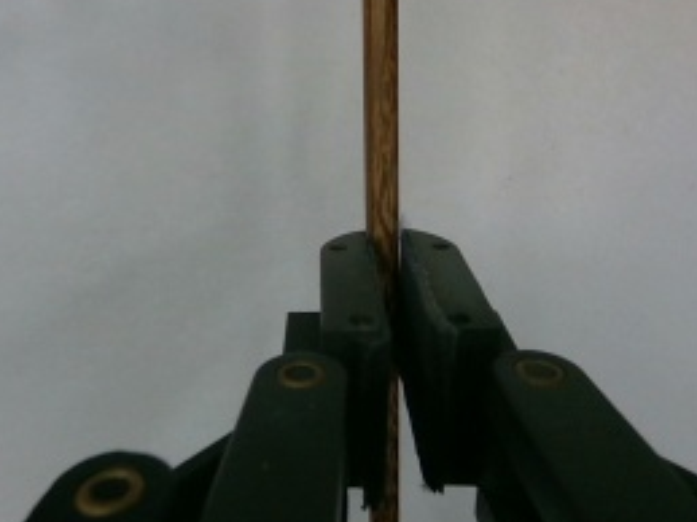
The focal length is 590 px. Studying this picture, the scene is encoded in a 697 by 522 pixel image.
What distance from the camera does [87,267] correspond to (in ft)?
0.468

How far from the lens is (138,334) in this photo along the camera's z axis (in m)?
0.142

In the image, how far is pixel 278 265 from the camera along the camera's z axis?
5.76 inches

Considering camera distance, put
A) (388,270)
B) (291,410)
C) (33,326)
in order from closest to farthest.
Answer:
(291,410) → (388,270) → (33,326)

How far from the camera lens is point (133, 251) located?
0.144m

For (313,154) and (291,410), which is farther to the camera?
(313,154)

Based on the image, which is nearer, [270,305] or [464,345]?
[464,345]

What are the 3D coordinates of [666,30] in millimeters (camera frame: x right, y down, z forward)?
(87, -63, 159)

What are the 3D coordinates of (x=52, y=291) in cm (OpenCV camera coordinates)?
(-7.3, 0.8, 14.2)

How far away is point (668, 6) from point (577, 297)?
8.5 cm

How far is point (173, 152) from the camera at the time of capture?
14.7 centimetres

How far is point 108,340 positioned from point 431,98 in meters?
0.102

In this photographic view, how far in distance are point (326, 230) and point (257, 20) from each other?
2.30 inches

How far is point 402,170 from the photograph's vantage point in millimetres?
150

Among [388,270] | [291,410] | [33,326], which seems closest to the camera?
[291,410]

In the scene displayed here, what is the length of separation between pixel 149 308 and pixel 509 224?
0.093m

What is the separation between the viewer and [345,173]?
14.9 centimetres

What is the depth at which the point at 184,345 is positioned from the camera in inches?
5.63

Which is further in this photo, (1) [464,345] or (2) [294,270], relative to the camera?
(2) [294,270]

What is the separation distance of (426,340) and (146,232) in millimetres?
90

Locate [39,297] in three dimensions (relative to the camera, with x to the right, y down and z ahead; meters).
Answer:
(-0.076, 0.009, 0.141)

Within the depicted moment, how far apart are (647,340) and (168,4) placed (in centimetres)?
15.2

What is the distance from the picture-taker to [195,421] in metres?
0.142
